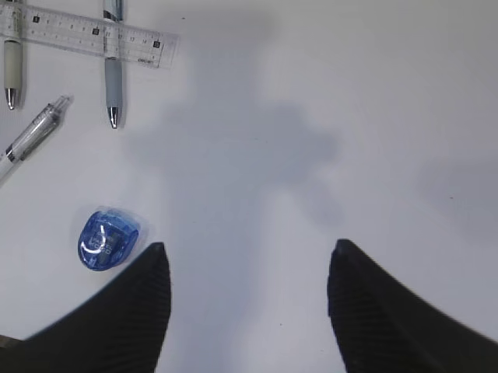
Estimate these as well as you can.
Before I do anything, I need to know how wide the blue pencil sharpener at (110,235) is. Tell me briefly.
Answer:
It measures about 37 millimeters.
How much distance separates the camera from the blue pencil sharpener at (110,235)? Tell me briefly.
Answer:
Roughly 283 millimeters.
If I'm looking through this camera, how far away is the ruler at (66,31)? Tell me briefly.
Answer:
The camera is 311 millimeters from the ruler at (66,31).
How much is the distance from the ruler at (66,31) to the blue pencil sharpener at (110,235)? Tell me briefly.
Answer:
roughly 169 millimeters
